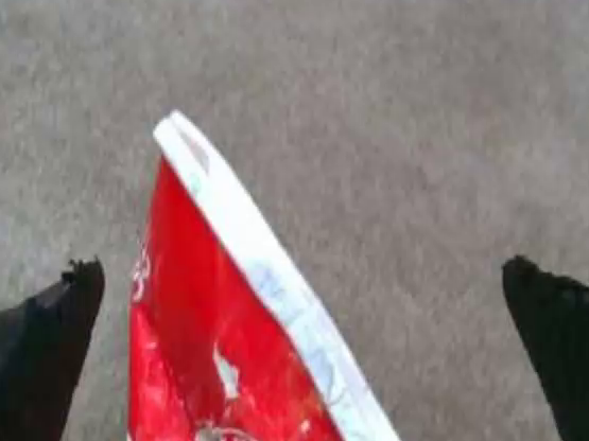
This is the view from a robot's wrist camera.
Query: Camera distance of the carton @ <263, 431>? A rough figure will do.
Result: 15 centimeters
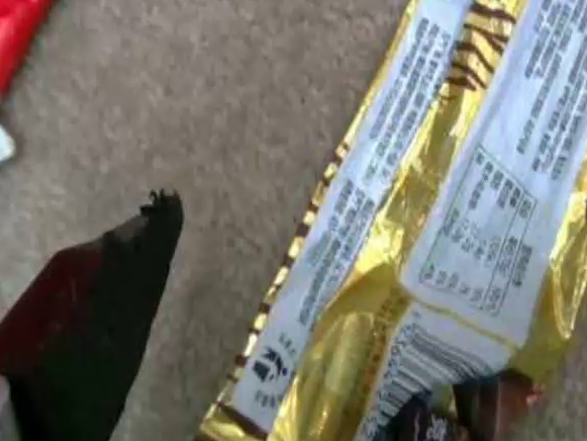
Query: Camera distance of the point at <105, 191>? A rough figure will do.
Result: 14 centimeters
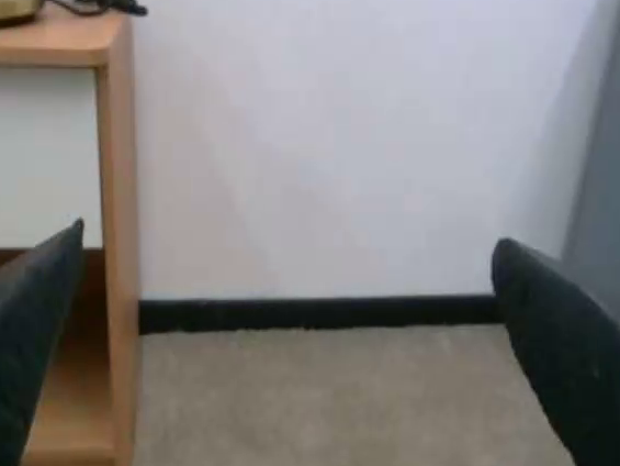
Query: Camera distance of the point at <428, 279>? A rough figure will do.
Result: 106 centimeters
